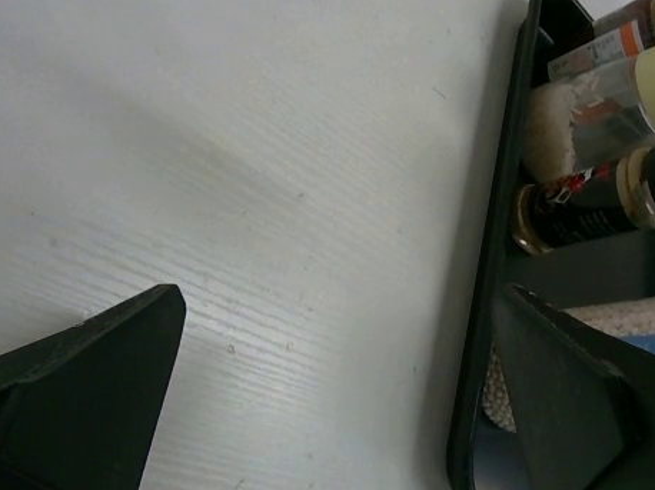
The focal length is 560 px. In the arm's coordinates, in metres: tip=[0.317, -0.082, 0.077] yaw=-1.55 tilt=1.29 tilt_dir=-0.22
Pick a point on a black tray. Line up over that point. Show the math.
Black tray: at (644, 263)
Where the gripper would land: (222, 326)
Error right in the image ≈ 0.331 m
Error up in the image ≈ 0.077 m
Image right, in the arm's axes = (cos(yaw), sin(yaw)) = (cos(-1.55), sin(-1.55)) = (0.021, -1.000)
Image up, in the arm's axes = (-sin(yaw), cos(yaw)) = (1.000, 0.021)
Move = error right × image right + error up × image up = 0.331 × (0.021, -1.000) + 0.077 × (1.000, 0.021) = (0.084, -0.329) m
New position = tip + move = (0.317, -0.082) + (0.084, -0.329) = (0.401, -0.411) m
Length of the move = √(0.084² + (-0.329)²) = 0.340 m
Lined up before moving (within 0.02 m)? 0.340 ≥ 0.02, so no
